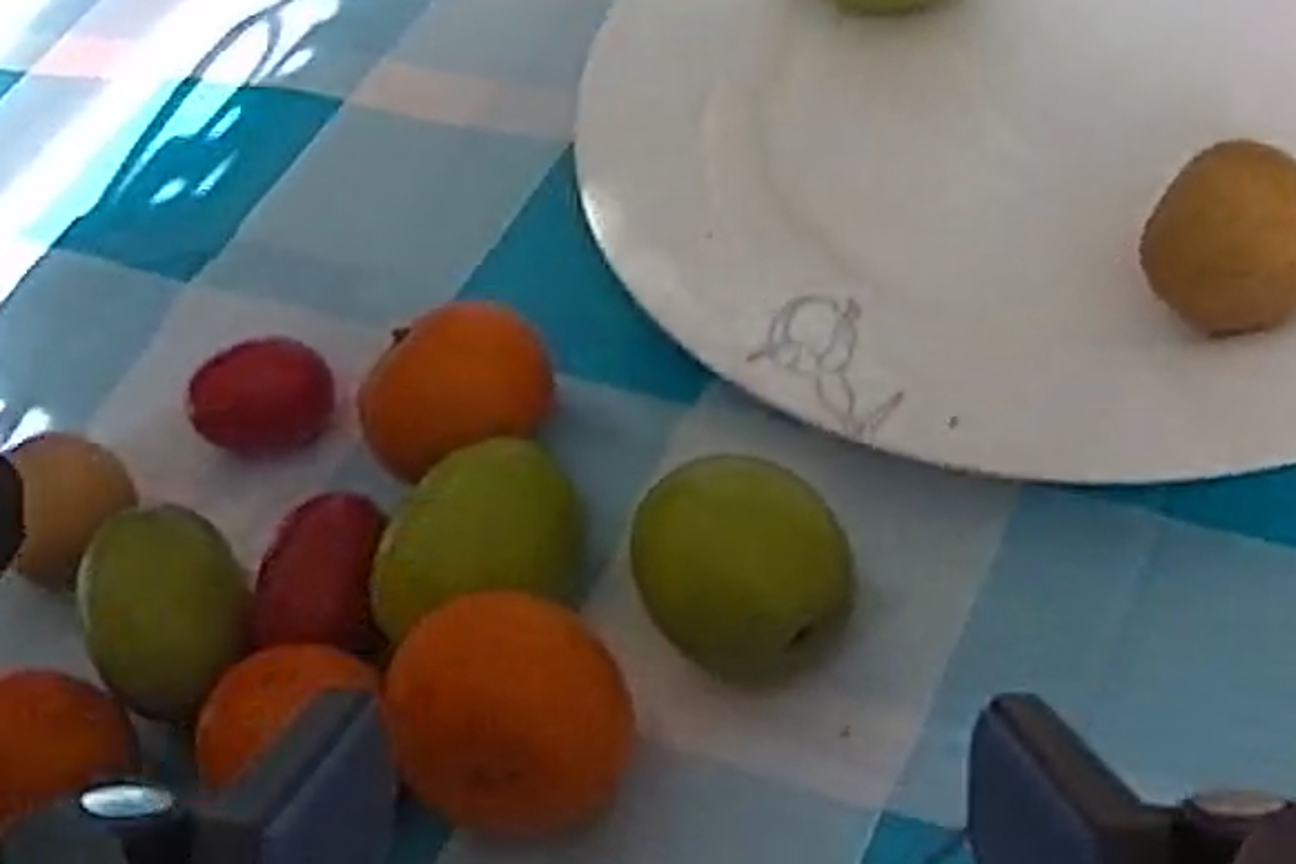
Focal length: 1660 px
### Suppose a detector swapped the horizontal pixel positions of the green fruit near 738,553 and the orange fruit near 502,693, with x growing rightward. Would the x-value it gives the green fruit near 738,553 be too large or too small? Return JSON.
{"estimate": "too small"}

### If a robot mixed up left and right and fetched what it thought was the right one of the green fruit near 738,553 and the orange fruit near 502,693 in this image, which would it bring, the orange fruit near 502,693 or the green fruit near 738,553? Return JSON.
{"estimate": "the orange fruit"}

